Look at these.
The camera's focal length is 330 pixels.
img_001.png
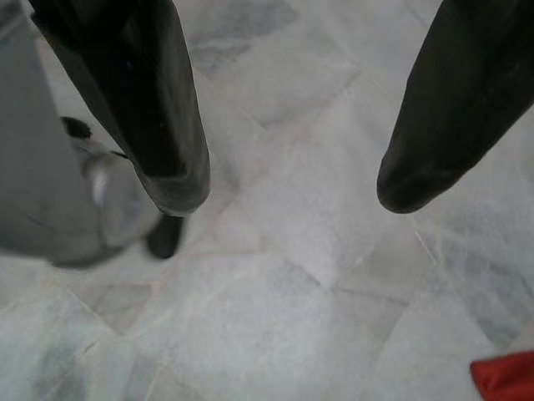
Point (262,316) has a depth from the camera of 0.59 m.
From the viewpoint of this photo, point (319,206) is 0.63 m away.
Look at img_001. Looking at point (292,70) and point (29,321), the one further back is point (292,70).
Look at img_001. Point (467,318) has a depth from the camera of 0.62 m.
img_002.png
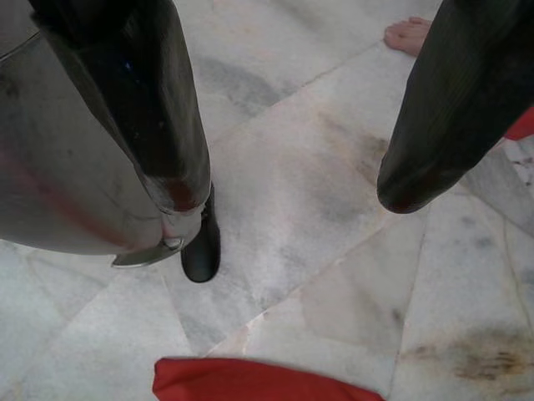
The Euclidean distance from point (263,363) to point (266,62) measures 0.57 m.
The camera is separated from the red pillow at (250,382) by 0.51 m.
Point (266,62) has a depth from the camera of 0.66 m.
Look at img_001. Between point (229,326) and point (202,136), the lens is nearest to point (202,136).
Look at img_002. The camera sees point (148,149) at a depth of 0.06 m.
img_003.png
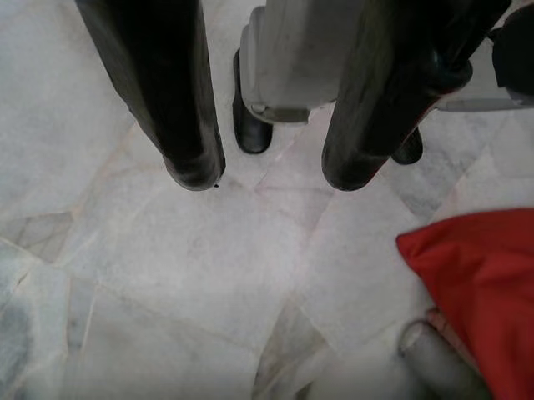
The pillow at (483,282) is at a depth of 0.51 m.
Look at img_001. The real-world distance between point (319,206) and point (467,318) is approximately 0.36 m.
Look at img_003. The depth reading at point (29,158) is 0.56 m.
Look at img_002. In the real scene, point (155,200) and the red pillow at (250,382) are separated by 0.51 m, point to point.
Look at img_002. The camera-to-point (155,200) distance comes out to 0.08 m.
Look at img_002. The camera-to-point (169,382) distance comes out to 0.52 m.
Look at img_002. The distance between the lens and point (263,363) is 0.56 m.
